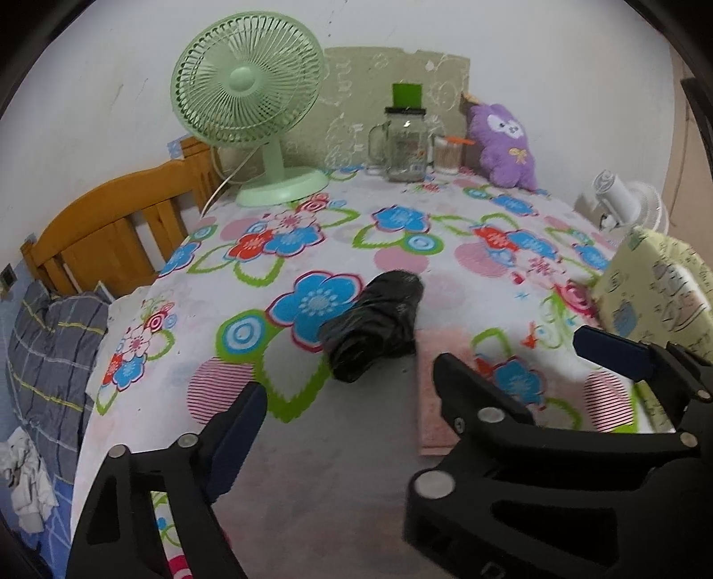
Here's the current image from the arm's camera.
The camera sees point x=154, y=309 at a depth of 0.235 m.
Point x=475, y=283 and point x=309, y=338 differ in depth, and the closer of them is point x=309, y=338.
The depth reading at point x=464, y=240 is 0.296 m.
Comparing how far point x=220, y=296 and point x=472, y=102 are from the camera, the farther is point x=472, y=102.
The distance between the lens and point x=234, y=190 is 0.494 m.
